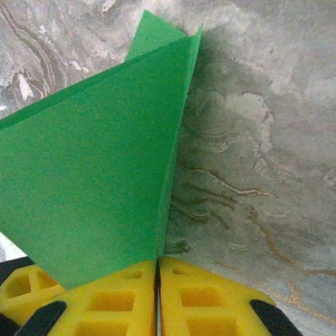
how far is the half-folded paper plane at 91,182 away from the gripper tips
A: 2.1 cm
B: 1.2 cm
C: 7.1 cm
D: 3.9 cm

D

